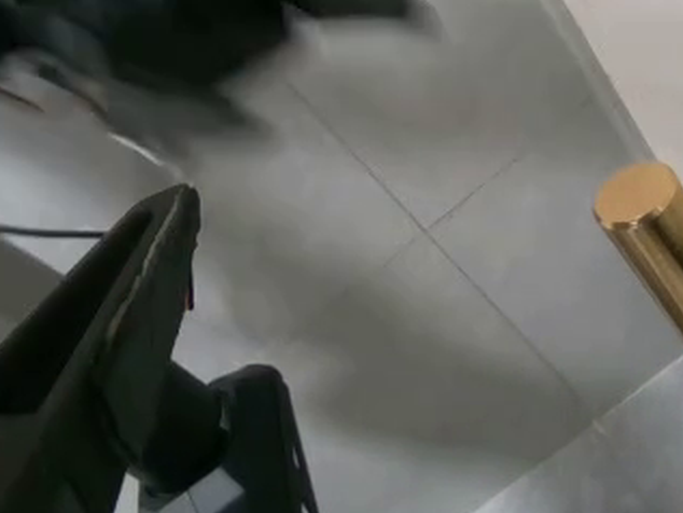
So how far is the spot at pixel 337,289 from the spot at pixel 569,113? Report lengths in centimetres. 27.8 centimetres
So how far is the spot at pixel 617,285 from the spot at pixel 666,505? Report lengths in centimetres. 23.6 centimetres
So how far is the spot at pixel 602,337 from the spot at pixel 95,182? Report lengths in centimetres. 54.7 centimetres
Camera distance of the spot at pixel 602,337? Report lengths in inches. 30.6 inches
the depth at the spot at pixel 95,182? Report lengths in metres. 0.617 metres
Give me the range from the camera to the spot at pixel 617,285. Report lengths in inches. 29.3 inches
